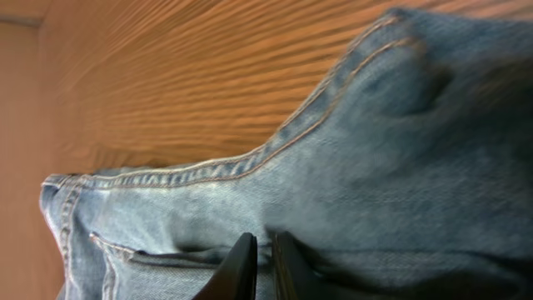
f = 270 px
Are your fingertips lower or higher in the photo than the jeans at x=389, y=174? Lower.
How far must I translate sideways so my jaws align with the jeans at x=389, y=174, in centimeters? Right 3.6 centimeters.
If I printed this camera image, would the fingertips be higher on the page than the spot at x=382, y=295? Yes.
